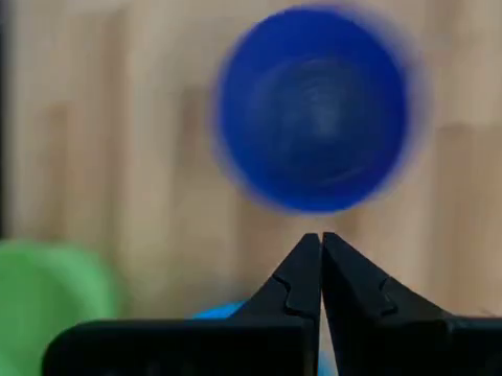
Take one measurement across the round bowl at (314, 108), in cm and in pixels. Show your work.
Actual size ~ 12.1 cm
Opposite edges: (219, 106), (408, 115)
Apparent size = sqrt((408 - 219)**2 + (115 - 106)**2) = 189 px
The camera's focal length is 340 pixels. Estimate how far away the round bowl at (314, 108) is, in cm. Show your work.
Depth = focal length * actual size / apparent size = 340 * 12.1 / 189 = 21.8 cm
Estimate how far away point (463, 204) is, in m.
0.229
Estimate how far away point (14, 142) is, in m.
0.259
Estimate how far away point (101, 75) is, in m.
0.248
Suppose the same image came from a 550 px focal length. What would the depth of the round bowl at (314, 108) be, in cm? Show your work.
Depth = focal length * actual size / apparent size = 550 * 12.1 / 189 = 35.2 cm
